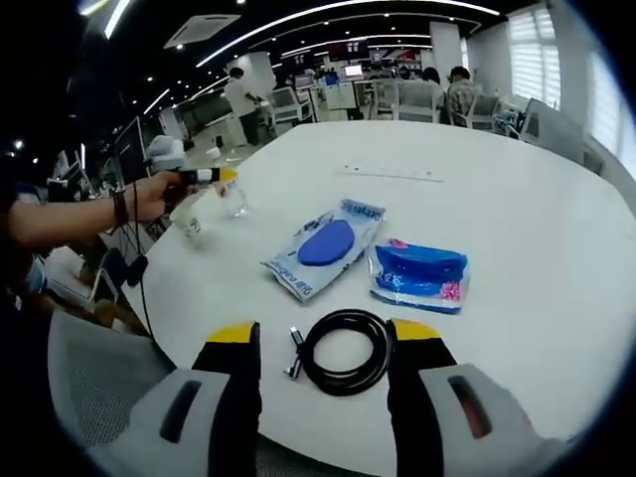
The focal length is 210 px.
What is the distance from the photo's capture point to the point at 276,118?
271.8 cm

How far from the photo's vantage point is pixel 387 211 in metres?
0.396

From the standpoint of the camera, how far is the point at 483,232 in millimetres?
303

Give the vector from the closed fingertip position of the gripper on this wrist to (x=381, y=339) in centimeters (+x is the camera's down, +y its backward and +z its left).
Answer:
(6.5, -8.9, -5.8)

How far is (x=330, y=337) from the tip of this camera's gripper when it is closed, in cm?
13.4

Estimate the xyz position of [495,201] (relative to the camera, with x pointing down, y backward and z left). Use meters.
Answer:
(-0.079, -0.352, -0.395)

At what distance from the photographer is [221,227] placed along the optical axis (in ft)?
1.558

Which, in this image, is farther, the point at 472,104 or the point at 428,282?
the point at 472,104

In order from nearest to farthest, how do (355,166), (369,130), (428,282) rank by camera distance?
1. (428,282)
2. (355,166)
3. (369,130)

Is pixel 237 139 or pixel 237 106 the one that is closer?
pixel 237 106

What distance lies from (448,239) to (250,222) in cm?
40.8

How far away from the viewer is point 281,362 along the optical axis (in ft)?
0.740

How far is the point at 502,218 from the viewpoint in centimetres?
31.3

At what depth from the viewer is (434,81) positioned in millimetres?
1546

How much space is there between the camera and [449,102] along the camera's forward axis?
5.340ft

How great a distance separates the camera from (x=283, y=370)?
216 millimetres

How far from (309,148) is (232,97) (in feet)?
10.135

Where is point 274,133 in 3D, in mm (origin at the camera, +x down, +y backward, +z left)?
(-1881, -3480, 855)

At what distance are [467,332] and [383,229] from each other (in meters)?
0.227

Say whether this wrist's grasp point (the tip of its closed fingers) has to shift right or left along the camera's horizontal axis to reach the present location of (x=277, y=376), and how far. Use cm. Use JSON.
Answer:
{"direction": "left", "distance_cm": 6.5}

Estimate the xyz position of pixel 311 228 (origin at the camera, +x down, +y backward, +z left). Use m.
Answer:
(-0.015, -0.390, 0.018)

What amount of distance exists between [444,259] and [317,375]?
0.701 ft

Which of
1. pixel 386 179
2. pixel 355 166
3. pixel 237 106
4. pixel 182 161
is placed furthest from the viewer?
pixel 237 106

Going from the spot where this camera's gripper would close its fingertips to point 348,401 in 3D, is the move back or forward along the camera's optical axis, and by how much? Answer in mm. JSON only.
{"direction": "forward", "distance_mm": 48}

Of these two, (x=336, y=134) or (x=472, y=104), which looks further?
(x=472, y=104)

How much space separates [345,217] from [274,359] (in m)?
0.272

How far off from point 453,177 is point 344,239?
1.152 ft
